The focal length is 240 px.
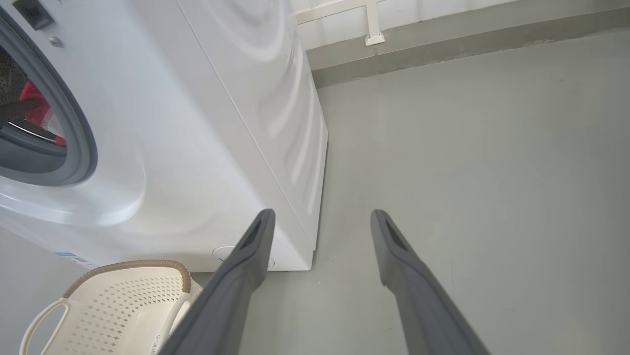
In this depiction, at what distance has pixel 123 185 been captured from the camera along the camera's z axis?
32.0 centimetres

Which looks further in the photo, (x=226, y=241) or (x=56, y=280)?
(x=56, y=280)

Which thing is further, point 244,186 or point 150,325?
point 150,325

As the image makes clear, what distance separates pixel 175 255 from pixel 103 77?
13.58 inches

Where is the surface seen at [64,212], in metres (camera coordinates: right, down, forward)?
(-0.417, 0.058, 0.388)

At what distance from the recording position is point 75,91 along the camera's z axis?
219 millimetres

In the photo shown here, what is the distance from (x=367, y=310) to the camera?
0.377 meters

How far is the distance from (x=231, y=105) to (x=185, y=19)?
0.079 metres

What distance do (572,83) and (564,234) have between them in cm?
46.1

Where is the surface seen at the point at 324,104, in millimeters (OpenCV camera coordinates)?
(35, -250, 828)

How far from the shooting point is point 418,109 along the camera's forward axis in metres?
0.672

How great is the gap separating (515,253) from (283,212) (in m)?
0.366

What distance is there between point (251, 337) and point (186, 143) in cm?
34.6

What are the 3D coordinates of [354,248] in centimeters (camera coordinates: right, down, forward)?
(7.5, 13.3, 45.3)

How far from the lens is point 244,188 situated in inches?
10.70

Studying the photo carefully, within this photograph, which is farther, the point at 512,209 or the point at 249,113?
the point at 512,209

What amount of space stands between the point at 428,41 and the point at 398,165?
0.490 metres

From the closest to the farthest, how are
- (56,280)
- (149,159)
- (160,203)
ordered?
1. (149,159)
2. (160,203)
3. (56,280)

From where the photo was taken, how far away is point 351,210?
0.513 metres

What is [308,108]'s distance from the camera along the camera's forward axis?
516mm

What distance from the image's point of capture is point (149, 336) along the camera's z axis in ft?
1.479

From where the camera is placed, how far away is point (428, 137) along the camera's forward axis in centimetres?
58.9

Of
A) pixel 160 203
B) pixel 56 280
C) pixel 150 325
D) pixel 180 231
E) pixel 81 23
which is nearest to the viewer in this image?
pixel 81 23
